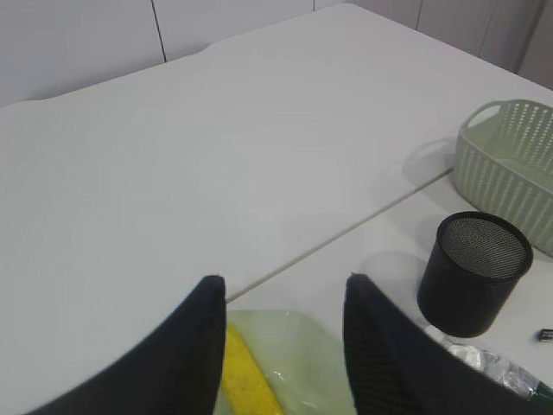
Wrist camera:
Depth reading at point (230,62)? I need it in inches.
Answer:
Roughly 35.2 in from the viewpoint.
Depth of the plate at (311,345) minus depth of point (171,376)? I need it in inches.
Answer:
The plate at (311,345) is farther by 12.6 in.
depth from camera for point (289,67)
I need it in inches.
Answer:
Point (289,67) sits about 34.3 in away.
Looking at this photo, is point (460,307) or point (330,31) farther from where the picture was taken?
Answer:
I'd go with point (330,31).
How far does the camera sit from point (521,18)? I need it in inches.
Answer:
Depth: 64.0 in.
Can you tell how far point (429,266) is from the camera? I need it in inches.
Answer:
About 16.9 in.
